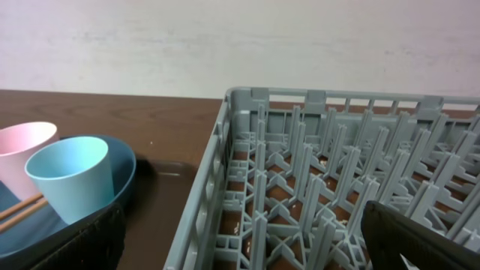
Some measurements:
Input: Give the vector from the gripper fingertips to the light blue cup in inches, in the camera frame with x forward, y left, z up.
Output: (7.3, 7.8, -0.2)
